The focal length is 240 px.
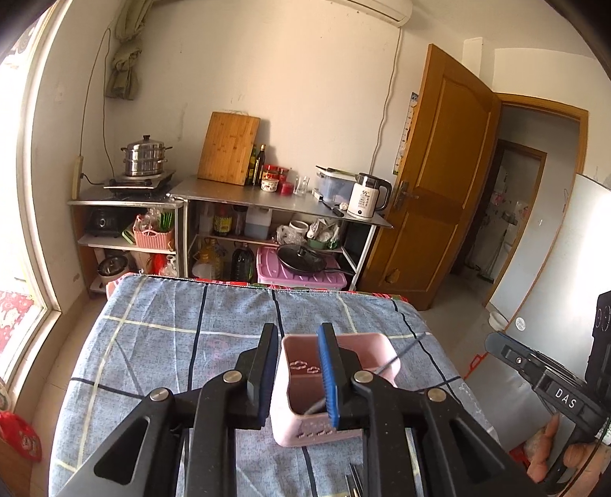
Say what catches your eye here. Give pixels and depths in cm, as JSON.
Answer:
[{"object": "thin dark chopstick", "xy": [409, 345], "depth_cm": 49.5}, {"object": "pink utensil holder", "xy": [366, 347], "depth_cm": 31.2}, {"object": "wooden door", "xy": [433, 181], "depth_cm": 136.9}]

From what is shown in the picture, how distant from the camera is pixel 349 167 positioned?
1607 millimetres

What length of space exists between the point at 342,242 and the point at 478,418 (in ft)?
4.795

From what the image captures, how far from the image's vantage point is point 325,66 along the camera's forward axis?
1260mm

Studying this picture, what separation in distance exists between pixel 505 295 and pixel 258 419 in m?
3.059

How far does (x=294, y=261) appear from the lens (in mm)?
1385

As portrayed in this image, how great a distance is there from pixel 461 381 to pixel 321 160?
146.8 cm

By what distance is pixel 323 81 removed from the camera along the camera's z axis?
1311 millimetres

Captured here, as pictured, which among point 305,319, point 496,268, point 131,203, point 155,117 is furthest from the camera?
point 496,268

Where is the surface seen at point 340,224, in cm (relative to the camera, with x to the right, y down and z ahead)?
(23.9, -16.4, 165.0)

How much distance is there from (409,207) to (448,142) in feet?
1.745

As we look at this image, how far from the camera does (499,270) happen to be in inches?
117.68

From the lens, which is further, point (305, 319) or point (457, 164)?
point (457, 164)

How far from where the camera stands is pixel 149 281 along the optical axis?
1.578 ft

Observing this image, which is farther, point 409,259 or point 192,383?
point 409,259

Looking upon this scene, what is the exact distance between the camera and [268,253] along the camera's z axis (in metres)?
1.517

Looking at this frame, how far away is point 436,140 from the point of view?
1241mm

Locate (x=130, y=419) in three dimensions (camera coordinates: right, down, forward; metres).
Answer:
(-0.054, 0.051, 0.045)
